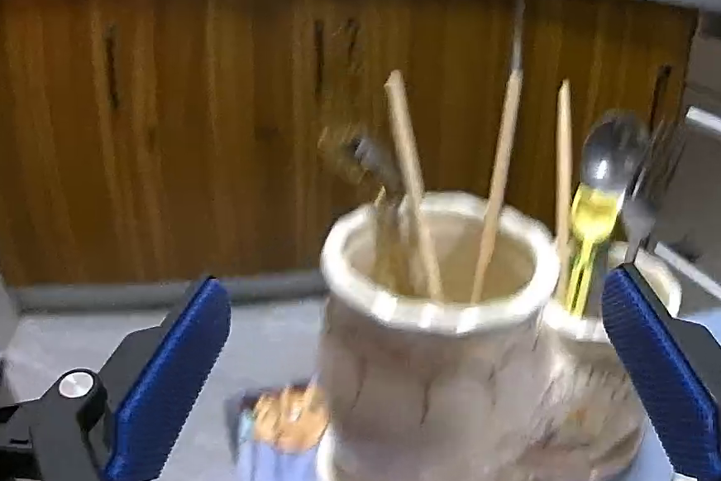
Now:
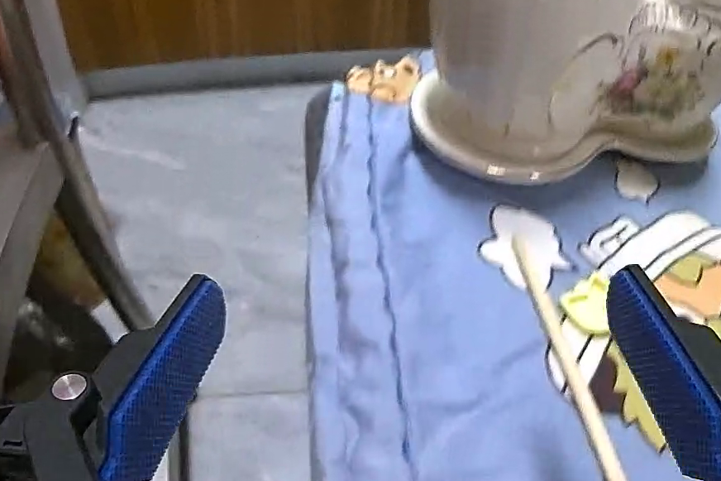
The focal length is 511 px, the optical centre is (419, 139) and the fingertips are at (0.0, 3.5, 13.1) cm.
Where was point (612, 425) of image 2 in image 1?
out of view
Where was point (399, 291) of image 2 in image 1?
out of view
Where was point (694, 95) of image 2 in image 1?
[613, 425]
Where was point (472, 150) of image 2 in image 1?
out of view
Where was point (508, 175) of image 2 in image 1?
out of view
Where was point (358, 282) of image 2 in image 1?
out of view
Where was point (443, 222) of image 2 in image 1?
out of view
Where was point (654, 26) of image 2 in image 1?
[561, 399]
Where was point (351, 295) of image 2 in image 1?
out of view
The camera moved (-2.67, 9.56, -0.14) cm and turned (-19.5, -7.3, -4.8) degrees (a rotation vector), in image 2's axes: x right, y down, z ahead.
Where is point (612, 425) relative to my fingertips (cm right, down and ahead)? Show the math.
In image 1: out of view, so can't triangulate
Depth by eye ≈ 15.7 cm
Right of the camera ≈ 7.1 cm
Down from the camera ≈ 10.5 cm
Offset = (right, down, depth) - fingertips = (7.1, 10.5, 15.7) - (0.0, 3.5, 13.1) = (7.1, 7.0, 2.6) cm
Between the fingers? no
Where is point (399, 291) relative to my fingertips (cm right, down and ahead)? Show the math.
In image 1: out of view, so can't triangulate
Depth by eye ≈ 19.3 cm
Right of the camera ≈ -0.8 cm
Down from the camera ≈ 5.9 cm
Offset = (right, down, depth) - fingertips = (-0.8, 5.9, 19.3) - (0.0, 3.5, 13.1) = (-0.8, 2.4, 6.2) cm
Between the fingers? no
